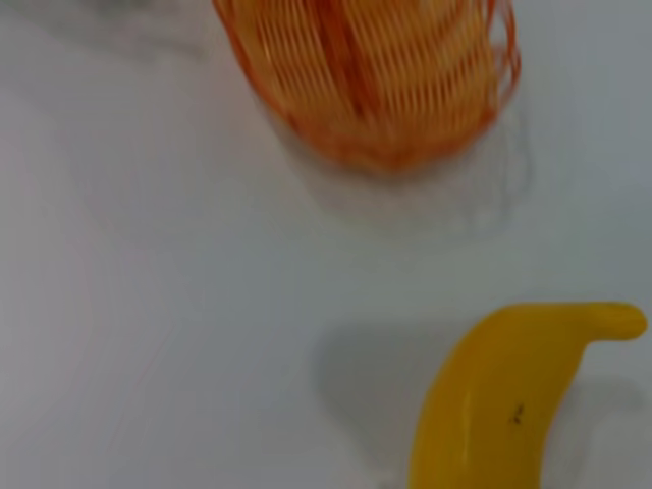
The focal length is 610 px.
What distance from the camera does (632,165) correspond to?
1.019 ft

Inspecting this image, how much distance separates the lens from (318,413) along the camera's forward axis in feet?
0.79

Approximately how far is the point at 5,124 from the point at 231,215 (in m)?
0.11

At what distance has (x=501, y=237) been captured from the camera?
0.936 feet

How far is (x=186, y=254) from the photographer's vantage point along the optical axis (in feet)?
0.85

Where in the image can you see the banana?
[494,402]

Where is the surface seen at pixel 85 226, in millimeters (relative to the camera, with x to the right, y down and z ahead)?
(-103, -8, 258)

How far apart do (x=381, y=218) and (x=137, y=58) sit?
0.14 meters

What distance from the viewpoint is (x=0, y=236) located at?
0.25m

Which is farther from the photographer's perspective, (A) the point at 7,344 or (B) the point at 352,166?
(B) the point at 352,166

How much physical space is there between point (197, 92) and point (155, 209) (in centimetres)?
6.5

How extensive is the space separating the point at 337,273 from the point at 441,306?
0.05 metres

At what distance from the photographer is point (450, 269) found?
275 mm

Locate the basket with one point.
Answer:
(377, 71)

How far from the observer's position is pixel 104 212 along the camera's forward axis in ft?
0.86

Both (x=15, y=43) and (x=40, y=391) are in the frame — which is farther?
(x=15, y=43)

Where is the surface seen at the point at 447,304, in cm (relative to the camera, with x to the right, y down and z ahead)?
(5.0, 2.5, 26.8)

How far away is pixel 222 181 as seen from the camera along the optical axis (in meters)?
0.28
